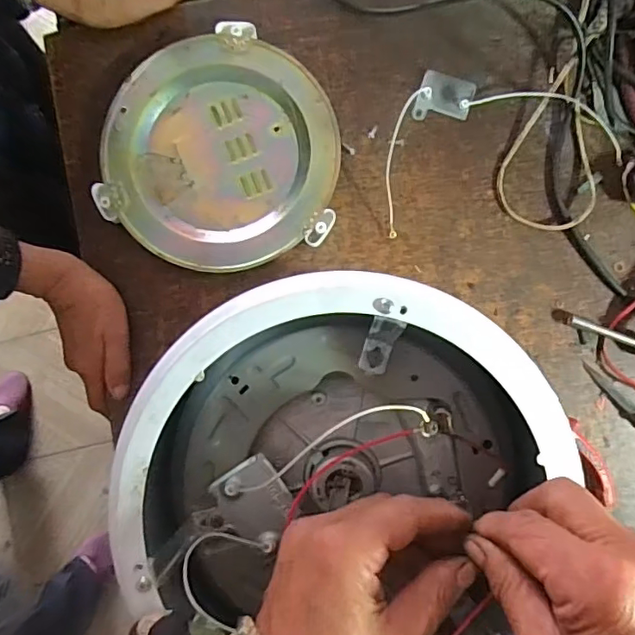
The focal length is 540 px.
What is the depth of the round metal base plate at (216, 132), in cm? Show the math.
Edge pixels: (225, 20), (225, 273)
True span: about 21.8 cm
Span in pixels = 273 - 20 = 253 px
Distance = focal length * true span / span in pixels = 540 * 21.8 / 253 = 46.5 cm
